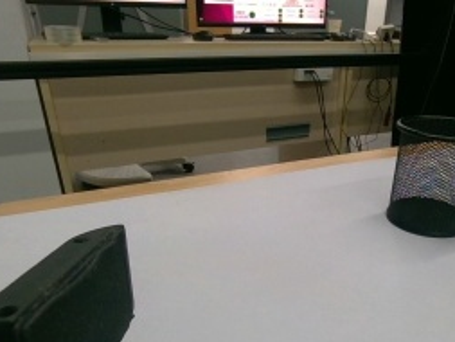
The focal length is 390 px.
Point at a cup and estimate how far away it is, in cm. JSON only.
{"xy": [445, 143], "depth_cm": 33.1}
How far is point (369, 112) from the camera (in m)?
1.82
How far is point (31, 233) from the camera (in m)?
0.36
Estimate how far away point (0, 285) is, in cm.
29.1
